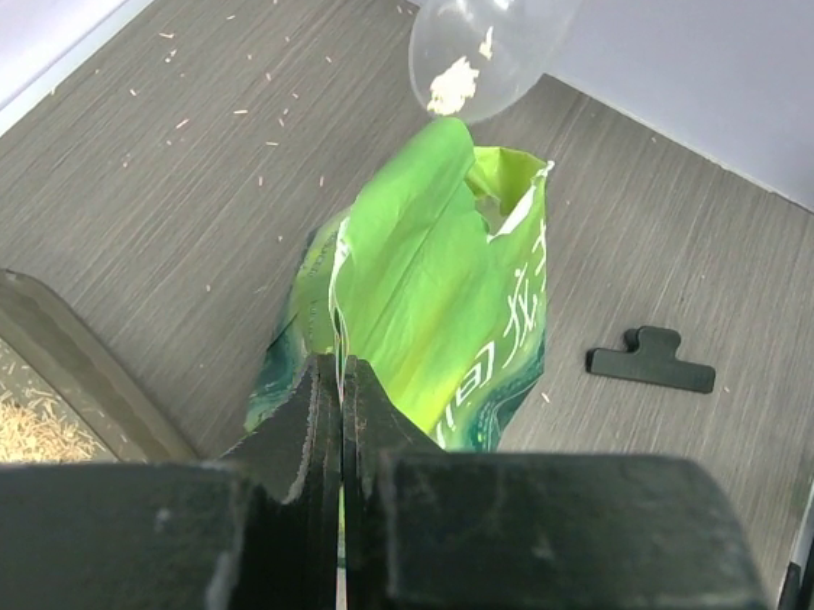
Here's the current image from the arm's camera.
Query: During a right-to-left gripper sweep in the camera's view, is the black clip at (648, 362) reached before or after the gripper's present spot?
Result: before
Query: If the smoky litter box at (0, 377) were knocked straight sideways toward the farther of the photo's left and right edges, which edge would it head for, right or left?
Result: right
